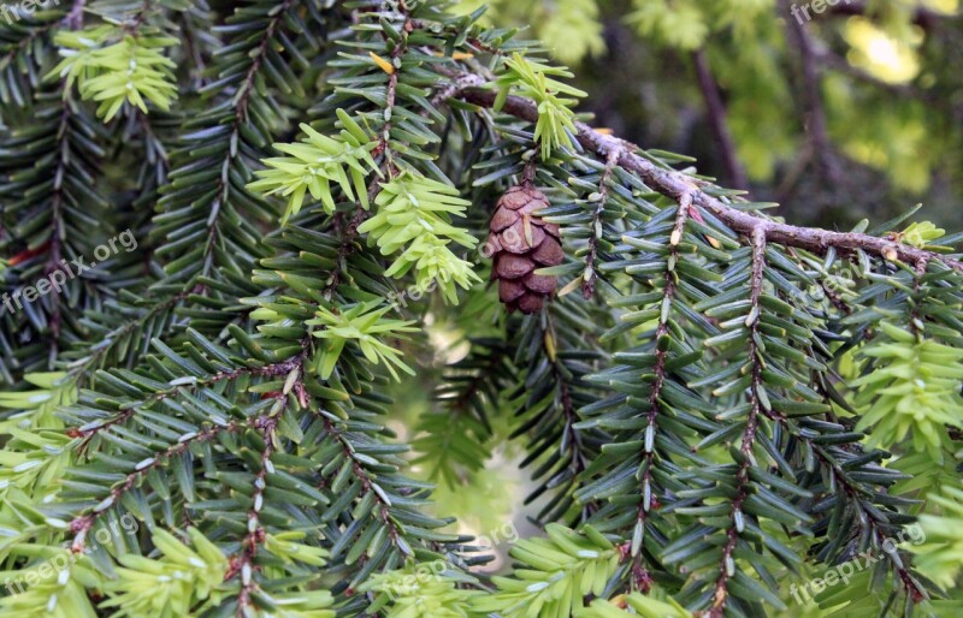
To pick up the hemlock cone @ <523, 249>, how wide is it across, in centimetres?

1.2 centimetres, roughly.

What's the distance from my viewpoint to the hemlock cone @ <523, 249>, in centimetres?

It's 18.9 centimetres away.

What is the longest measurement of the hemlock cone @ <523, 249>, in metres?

I make the hemlock cone @ <523, 249> about 0.022 metres.

